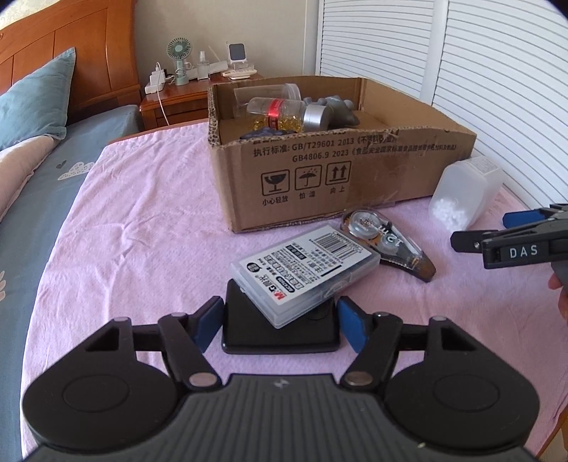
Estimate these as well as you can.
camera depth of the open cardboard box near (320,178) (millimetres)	189
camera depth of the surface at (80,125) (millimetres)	698
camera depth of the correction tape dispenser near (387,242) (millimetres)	189
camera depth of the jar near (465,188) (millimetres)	185
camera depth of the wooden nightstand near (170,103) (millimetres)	748
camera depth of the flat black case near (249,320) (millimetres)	141
